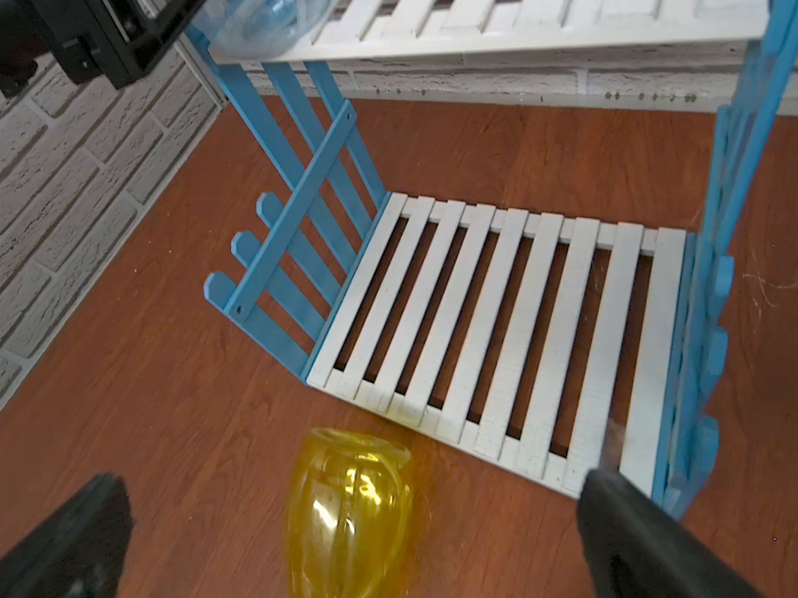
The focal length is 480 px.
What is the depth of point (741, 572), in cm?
28.2
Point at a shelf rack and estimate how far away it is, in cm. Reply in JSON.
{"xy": [511, 328], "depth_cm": 39.9}
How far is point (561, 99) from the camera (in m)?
0.555
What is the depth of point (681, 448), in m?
0.207
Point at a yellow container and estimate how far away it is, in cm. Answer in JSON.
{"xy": [350, 548], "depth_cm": 30.5}
